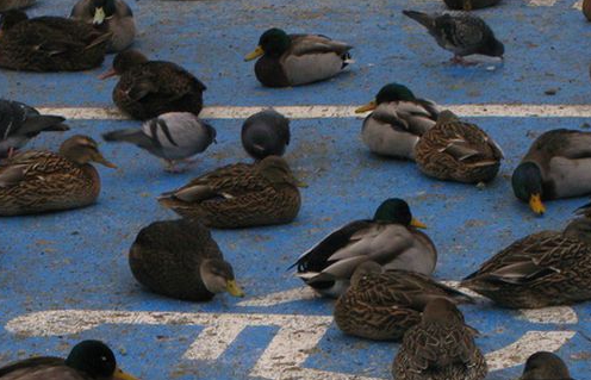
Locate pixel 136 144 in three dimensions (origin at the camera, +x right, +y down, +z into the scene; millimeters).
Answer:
(-1074, -306, 11129)

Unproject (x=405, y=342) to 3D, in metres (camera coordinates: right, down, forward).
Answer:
(0.50, 0.70, 7.52)

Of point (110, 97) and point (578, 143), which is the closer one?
point (578, 143)

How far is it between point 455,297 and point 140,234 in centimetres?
190

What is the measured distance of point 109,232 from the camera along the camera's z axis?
33.1 ft

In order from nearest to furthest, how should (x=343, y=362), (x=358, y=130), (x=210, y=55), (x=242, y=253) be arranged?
(x=343, y=362), (x=242, y=253), (x=358, y=130), (x=210, y=55)

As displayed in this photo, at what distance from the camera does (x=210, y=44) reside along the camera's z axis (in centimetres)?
1447

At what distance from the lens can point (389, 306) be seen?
8.05 meters

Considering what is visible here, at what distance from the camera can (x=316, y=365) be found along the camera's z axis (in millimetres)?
7914

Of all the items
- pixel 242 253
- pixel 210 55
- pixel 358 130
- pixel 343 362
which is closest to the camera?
pixel 343 362

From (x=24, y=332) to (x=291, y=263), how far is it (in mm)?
1671

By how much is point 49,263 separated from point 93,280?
1.42 ft

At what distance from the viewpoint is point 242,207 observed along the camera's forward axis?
9.98 metres

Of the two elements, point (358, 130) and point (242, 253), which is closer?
point (242, 253)

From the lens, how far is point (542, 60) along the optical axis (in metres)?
13.2

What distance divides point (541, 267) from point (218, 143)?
3.84 m

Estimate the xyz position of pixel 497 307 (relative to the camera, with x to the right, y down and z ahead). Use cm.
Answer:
(105, 61, 851)

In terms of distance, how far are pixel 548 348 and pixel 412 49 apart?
20.6ft

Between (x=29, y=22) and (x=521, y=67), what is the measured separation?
4.16 meters

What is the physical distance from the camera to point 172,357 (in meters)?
8.10

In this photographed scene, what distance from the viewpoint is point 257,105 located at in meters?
12.6

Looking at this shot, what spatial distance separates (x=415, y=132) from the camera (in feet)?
36.0

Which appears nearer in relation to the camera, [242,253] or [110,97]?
[242,253]
